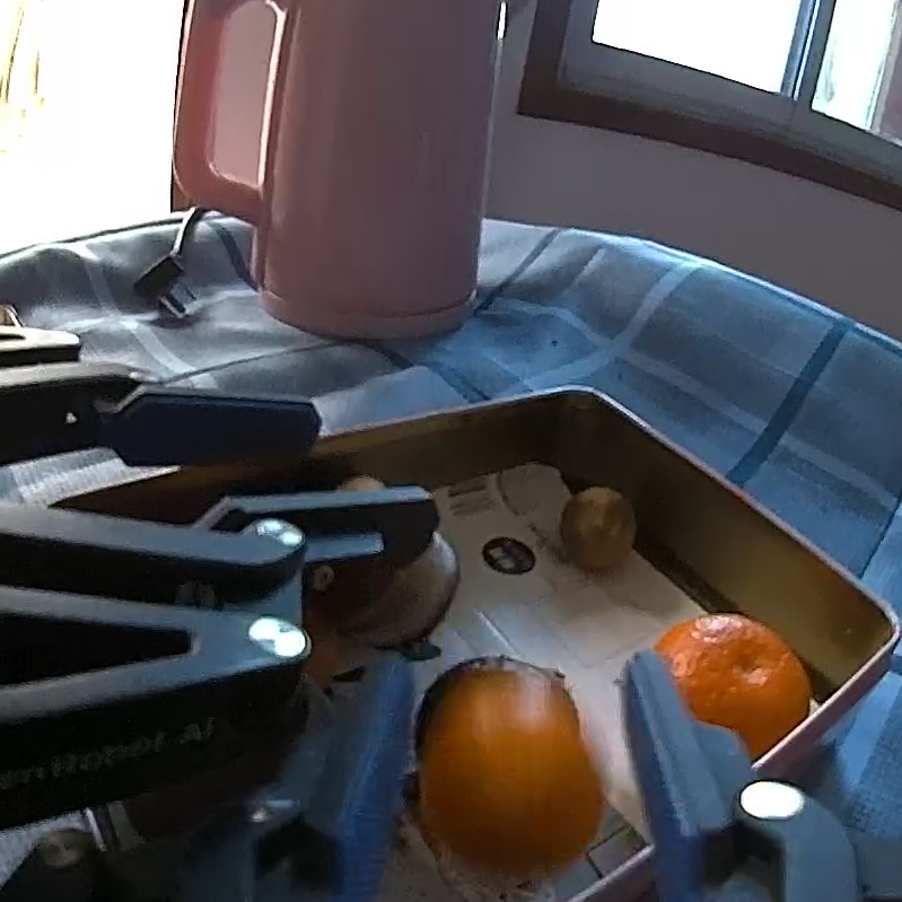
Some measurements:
If a depth cutoff kept only the closer of the pink kettle located at [374, 164] and the orange located at [737, 679], would the pink kettle located at [374, 164] be kept?
no
Hit the orange located at [737, 679] sideways toward the farthest side edge of the frame. Which way is that, left or right?
left
A person stands across from the camera looking straight at it. To that person, is the orange located at [737, 679] on the left or right side of the pink kettle located at [374, 164]?
left
If the centre marker had to be moved to sit on the small round brown fruit located at [600, 520], should the marker go left or right?
right
With x increasing toward the image's left edge, which of the pink kettle located at [374, 164] or the small round brown fruit located at [600, 520] has the smaller x?
the small round brown fruit
If a gradient fades the image to black at its bottom edge, which of the pink kettle located at [374, 164] or the orange located at [737, 679] would be dimmed more?
the orange
